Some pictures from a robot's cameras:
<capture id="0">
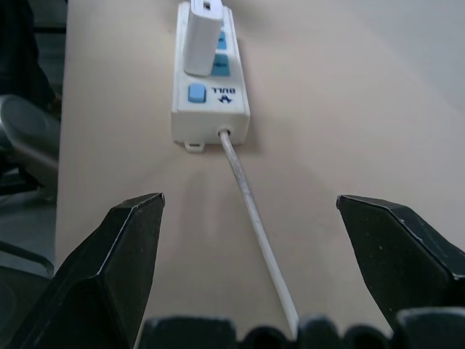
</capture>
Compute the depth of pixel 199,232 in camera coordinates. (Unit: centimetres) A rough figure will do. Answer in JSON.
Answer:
{"answer_cm": 18}
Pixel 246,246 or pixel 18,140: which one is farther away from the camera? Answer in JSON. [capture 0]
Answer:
{"answer": "pixel 18,140"}
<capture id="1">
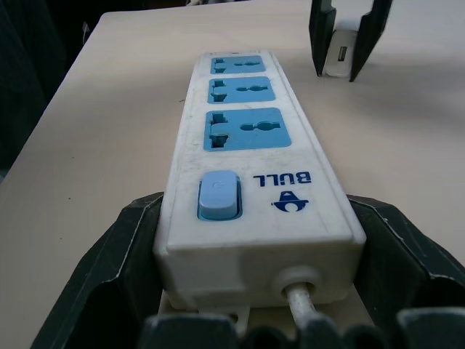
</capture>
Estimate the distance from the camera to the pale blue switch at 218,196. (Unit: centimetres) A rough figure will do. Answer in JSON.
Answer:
{"answer_cm": 8}
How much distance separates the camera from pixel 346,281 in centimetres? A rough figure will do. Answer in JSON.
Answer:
{"answer_cm": 8}
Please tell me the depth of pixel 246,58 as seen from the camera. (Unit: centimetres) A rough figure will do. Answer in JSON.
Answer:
{"answer_cm": 19}
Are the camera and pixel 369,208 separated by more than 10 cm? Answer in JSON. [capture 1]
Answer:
{"answer": false}
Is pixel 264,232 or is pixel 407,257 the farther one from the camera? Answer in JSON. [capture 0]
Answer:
{"answer": "pixel 264,232"}
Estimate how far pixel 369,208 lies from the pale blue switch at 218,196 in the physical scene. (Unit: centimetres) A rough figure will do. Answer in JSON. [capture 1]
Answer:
{"answer_cm": 4}
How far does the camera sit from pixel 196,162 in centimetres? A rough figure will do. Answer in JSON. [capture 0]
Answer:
{"answer_cm": 21}
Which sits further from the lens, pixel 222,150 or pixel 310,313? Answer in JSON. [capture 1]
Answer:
{"answer": "pixel 222,150"}
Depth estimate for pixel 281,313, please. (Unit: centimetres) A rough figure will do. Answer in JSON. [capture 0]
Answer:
{"answer_cm": 15}
